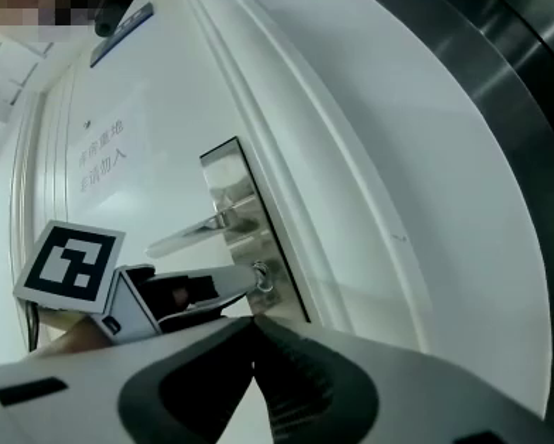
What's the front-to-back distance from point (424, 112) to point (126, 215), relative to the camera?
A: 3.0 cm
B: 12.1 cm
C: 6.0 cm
B: 12.1 cm
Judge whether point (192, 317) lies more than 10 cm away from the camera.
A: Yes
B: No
A: Yes
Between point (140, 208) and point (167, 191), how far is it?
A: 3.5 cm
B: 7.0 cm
B: 7.0 cm
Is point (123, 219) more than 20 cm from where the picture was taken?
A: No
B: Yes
B: Yes
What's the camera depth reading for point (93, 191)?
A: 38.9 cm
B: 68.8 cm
A: 38.9 cm
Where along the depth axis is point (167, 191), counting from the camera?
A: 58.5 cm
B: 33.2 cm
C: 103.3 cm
B: 33.2 cm
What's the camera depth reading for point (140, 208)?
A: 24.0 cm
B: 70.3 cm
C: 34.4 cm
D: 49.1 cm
C: 34.4 cm
